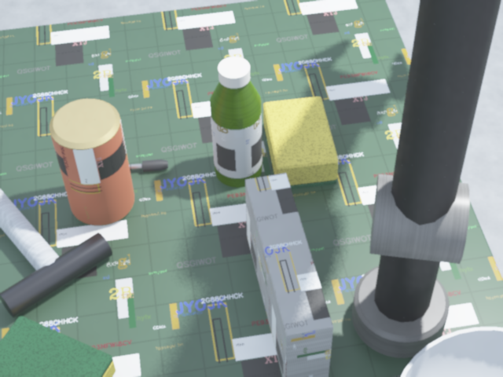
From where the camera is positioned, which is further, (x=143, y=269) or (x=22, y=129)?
(x=22, y=129)

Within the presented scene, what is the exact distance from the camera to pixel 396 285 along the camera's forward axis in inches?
29.33

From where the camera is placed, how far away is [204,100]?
40.07 inches

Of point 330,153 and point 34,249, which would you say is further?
point 330,153

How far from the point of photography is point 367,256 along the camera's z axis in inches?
34.36

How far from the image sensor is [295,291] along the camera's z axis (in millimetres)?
741

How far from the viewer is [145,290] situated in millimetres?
851

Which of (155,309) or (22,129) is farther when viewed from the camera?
(22,129)

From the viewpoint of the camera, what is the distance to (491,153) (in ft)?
6.87

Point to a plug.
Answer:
(150, 166)

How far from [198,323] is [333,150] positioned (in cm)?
23.0

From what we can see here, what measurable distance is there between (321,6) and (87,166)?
0.44m

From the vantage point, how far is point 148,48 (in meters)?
1.08

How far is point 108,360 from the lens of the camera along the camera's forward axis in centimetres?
77.4

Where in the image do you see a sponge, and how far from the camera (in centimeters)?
(300, 142), 92.3 centimeters

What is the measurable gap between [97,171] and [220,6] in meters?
0.38

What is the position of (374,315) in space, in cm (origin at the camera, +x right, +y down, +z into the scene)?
(10.9, 11.3, 78.8)

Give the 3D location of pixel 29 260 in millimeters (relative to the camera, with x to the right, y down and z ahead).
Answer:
(-214, 69, 858)

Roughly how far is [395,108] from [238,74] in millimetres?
246
